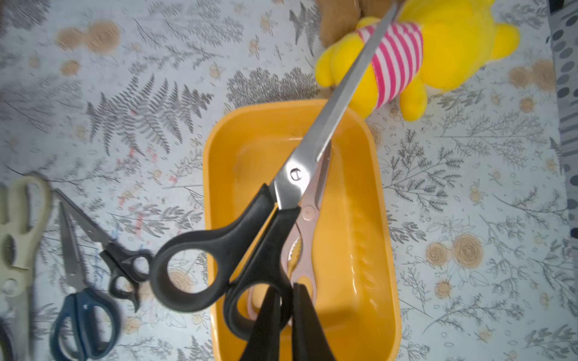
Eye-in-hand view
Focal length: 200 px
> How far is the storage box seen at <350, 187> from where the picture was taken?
240 mm
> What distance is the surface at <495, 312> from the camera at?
244 mm
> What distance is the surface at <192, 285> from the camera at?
234 mm
